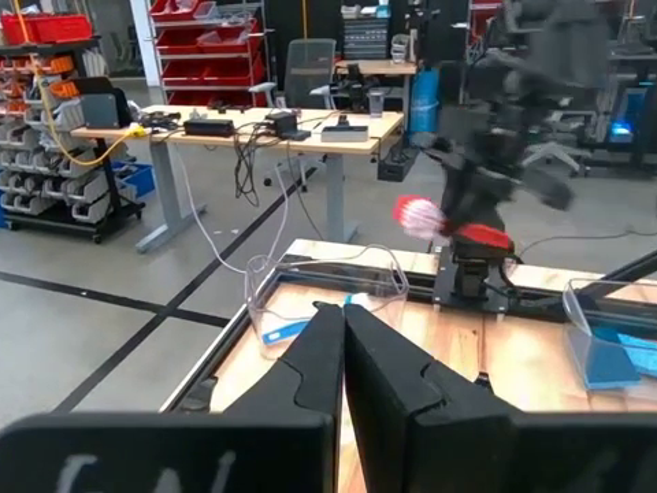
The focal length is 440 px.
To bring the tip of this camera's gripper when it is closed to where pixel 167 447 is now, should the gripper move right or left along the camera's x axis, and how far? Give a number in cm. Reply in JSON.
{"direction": "left", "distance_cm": 1.7}

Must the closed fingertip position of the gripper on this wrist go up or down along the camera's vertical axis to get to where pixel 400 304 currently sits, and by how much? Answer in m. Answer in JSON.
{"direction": "down", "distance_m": 0.086}

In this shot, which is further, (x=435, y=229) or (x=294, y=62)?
(x=294, y=62)

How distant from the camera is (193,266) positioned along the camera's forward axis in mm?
2609

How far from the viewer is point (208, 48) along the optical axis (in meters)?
4.688

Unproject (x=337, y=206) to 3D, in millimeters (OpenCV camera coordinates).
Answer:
(48, -237, 2631)

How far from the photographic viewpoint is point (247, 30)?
4596mm

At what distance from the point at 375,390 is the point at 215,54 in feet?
17.172

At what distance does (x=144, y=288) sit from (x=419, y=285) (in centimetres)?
198.1

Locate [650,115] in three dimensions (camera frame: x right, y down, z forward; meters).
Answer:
(2.414, -0.980, 3.446)

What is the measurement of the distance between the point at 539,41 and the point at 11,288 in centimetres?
288.5

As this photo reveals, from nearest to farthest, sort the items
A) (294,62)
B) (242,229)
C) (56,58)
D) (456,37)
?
(56,58), (242,229), (294,62), (456,37)

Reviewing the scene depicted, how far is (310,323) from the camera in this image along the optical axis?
9.1 cm

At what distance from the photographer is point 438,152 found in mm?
511

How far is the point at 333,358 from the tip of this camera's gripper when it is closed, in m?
0.034

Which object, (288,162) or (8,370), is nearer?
(8,370)

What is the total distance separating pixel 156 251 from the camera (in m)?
2.787

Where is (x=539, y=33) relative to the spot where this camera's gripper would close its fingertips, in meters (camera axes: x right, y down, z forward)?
(0.182, -0.208, 0.291)

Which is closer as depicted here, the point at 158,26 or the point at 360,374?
the point at 360,374

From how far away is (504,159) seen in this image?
0.464 meters

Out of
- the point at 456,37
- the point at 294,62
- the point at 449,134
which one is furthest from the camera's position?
the point at 456,37

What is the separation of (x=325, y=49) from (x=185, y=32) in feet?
7.271

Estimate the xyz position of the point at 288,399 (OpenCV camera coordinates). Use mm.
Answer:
(-6, 21, 62)

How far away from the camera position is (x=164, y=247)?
2.823 m

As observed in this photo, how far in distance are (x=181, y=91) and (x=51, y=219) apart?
2629mm

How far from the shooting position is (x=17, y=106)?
2.635 meters

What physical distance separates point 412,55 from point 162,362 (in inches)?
141.15
